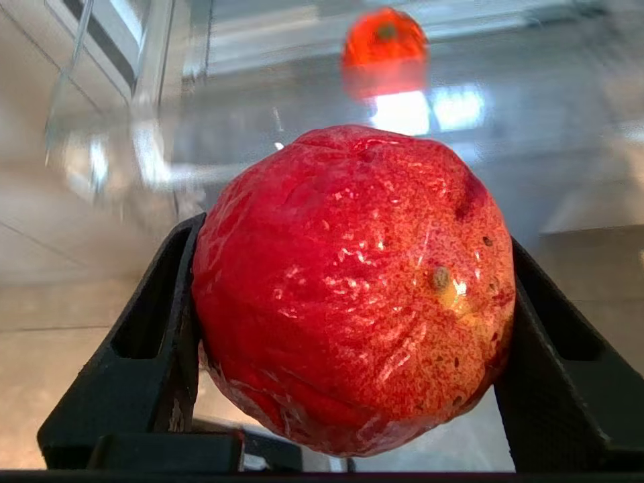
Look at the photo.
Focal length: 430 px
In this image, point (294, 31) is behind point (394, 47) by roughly 10 cm.
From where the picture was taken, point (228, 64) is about 53 cm away.
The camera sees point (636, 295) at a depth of 110 cm.
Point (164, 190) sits 39 cm from the camera.
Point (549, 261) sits 116 cm from the camera.
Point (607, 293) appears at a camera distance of 111 cm.
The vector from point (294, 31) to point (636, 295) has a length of 108 cm.
